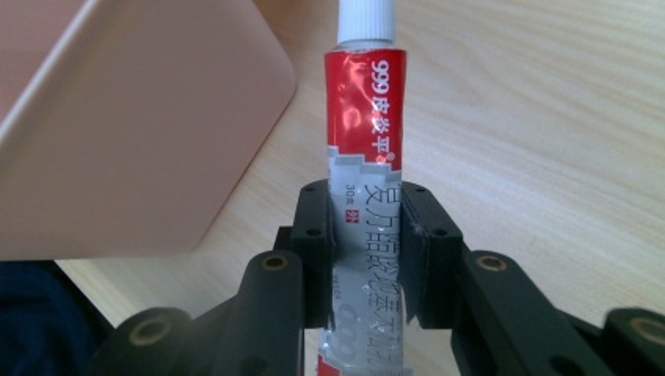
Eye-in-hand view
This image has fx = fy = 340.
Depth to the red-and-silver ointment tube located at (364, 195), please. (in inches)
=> 3.5
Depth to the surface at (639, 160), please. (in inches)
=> 6.4
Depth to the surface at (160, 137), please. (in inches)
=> 5.9
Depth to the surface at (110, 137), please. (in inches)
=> 5.1
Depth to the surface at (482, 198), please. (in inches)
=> 7.0
